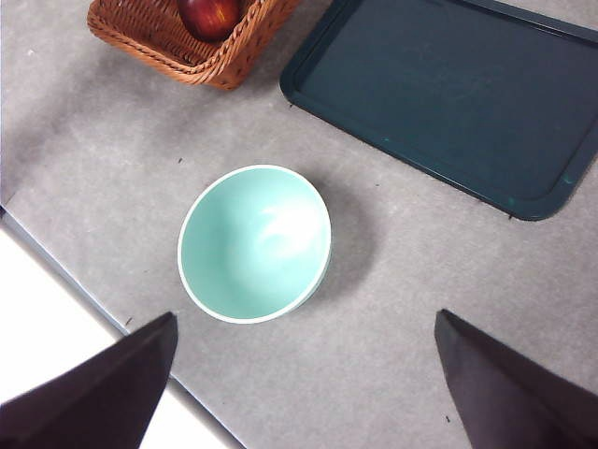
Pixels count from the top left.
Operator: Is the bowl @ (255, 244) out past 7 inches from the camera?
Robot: yes
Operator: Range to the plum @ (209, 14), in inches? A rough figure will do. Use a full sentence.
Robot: By my estimate, the plum @ (209, 14) is 16 inches from the camera.
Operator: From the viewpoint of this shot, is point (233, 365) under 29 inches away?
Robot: yes
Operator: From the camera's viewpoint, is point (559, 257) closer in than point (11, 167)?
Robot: yes
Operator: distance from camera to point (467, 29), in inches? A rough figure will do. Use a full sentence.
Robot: From where the picture was taken, point (467, 29) is about 15 inches away.
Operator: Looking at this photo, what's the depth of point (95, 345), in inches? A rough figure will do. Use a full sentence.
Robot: From the lens, point (95, 345) is about 15 inches away.
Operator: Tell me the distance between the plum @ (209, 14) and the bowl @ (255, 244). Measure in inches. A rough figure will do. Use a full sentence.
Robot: Between the plum @ (209, 14) and the bowl @ (255, 244), the distance is 9 inches.
